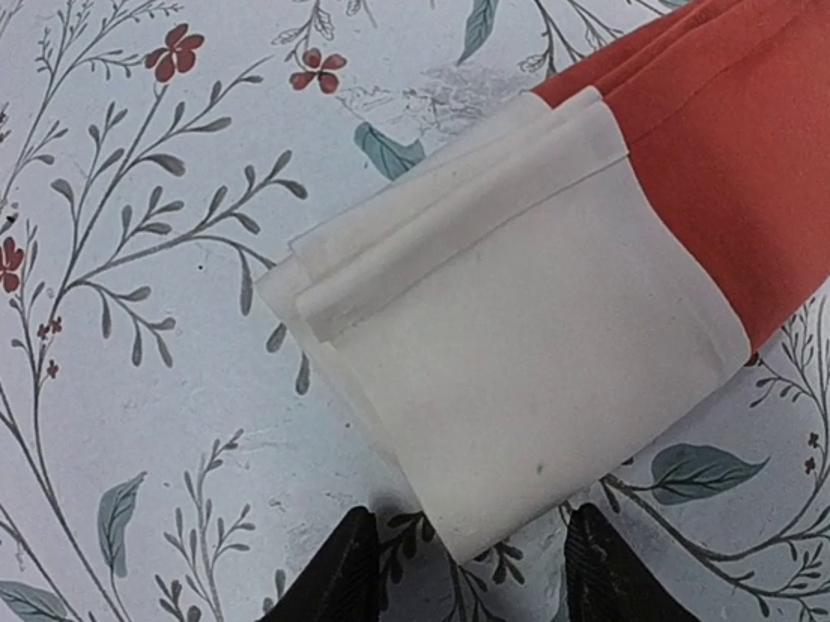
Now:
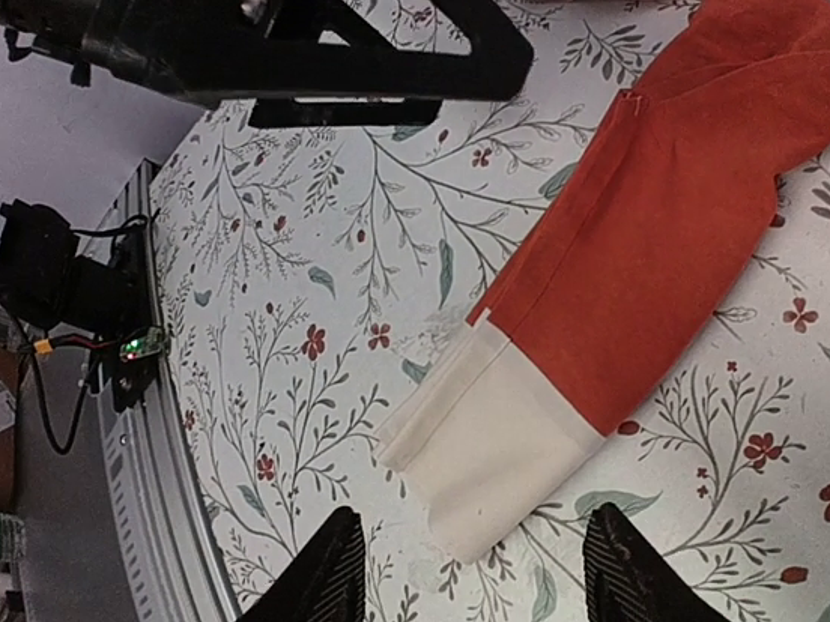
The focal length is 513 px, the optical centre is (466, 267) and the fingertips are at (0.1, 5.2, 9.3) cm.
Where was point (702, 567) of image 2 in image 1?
[790, 566]
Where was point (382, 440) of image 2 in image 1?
[295, 267]
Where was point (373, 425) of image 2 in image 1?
[260, 228]
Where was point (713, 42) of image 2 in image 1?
out of view
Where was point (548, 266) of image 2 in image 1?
[696, 75]
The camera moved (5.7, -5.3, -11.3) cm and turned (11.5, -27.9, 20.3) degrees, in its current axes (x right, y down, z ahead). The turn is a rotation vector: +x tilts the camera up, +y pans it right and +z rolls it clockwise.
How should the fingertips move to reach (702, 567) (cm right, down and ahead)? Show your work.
In image 1: (790, 566)
Lens distortion: too large to triangulate
Estimated depth ≈ 14.2 cm
Right of the camera ≈ 8.1 cm
Down from the camera ≈ 10.3 cm
From the fingertips = (right, down, depth) - fingertips = (8.1, 10.3, 14.2) - (0.1, 5.2, 9.3) = (8.0, 5.1, 4.9) cm
If I closed now, would that point be between the fingertips? no
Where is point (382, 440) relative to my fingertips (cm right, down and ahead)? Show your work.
In image 1: (295, 267)
Lens distortion: small
With the camera's turn undone = (295, 267) rotated by (-11.5, 27.9, -20.3) degrees = (575, 384)
Disparity in x = 575 - 382 = 193 px
Pixels from centre = 575 - 466 = 109 px
Depth = (focal length × move right - pixels from centre × move ahead) / disparity = (513 × 5.7 - 109 × (-11.3)) / 193 = (2924.1 - (-1231.7)) / 193 = 4155.8 / 193 = 21.5 cm
Right of the camera ≈ -3.7 cm
Down from the camera ≈ 7.7 cm
From the fingertips = (right, down, depth) - fingertips = (-3.7, 7.7, 21.5) - (0.1, 5.2, 9.3) = (-3.8, 2.5, 12.2) cm
If I closed now, would that point be between the fingertips? no
